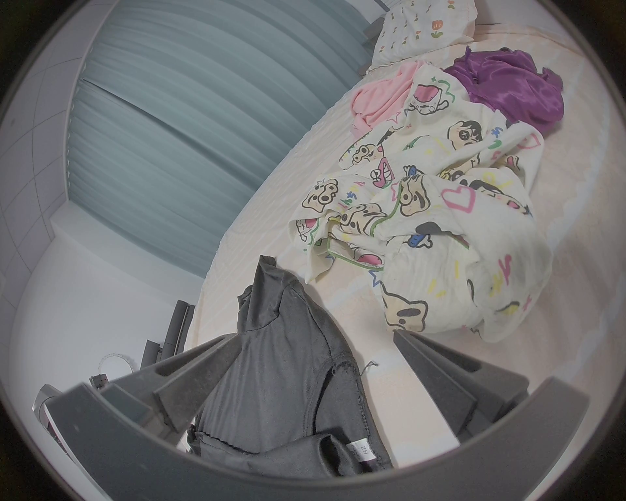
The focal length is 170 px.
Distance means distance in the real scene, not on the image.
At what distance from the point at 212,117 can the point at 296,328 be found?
5.200ft

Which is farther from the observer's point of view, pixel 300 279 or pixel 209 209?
pixel 209 209

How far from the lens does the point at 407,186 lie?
4.84 inches

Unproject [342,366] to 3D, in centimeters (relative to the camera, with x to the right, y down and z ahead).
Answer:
(2.6, 10.2, 13.0)

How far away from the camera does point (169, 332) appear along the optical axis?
5.155 ft

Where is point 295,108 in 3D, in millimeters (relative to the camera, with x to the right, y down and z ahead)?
(-126, -1066, 1032)

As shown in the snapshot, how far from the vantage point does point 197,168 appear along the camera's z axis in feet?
4.164

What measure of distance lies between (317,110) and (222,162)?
89.8 centimetres

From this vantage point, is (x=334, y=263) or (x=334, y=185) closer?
(x=334, y=185)

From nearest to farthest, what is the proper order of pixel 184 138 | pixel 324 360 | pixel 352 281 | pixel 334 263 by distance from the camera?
pixel 324 360, pixel 352 281, pixel 334 263, pixel 184 138

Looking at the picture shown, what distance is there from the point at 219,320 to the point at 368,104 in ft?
2.144

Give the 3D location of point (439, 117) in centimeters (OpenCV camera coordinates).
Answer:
(13.0, -13.5, 11.8)

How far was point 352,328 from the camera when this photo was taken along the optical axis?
152 mm

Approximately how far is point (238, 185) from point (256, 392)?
1.608 meters

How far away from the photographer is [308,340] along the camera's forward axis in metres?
0.177

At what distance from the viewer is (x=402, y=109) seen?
16.7 cm

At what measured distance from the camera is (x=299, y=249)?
220 millimetres

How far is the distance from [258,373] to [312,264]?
18.8 centimetres

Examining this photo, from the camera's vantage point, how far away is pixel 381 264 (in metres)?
0.153

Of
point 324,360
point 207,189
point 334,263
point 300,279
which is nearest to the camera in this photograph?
point 324,360

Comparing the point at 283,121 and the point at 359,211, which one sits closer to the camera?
the point at 359,211

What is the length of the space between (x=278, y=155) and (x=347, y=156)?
1.255 m

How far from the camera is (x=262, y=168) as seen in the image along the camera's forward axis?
135.4cm
